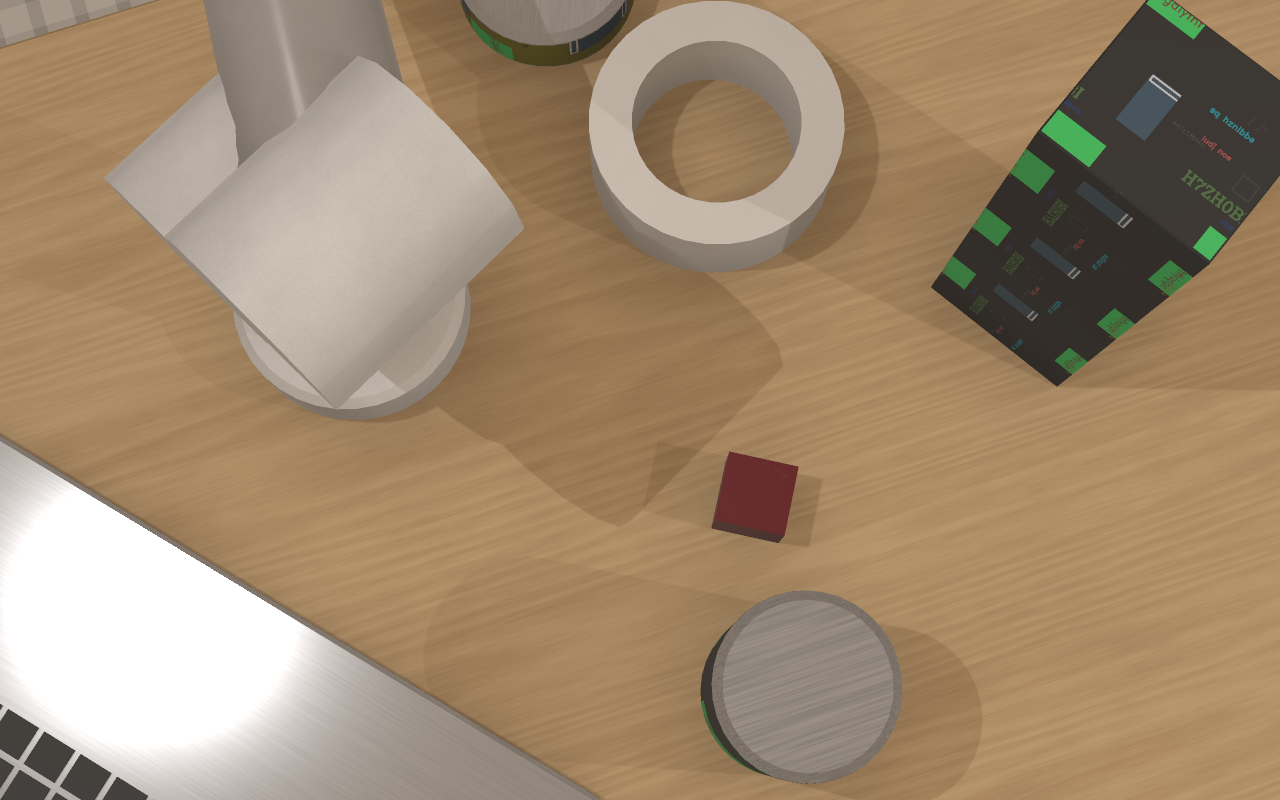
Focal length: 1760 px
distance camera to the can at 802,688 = 68 cm
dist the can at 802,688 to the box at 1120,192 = 22 cm
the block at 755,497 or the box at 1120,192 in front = the box
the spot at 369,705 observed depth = 77 cm
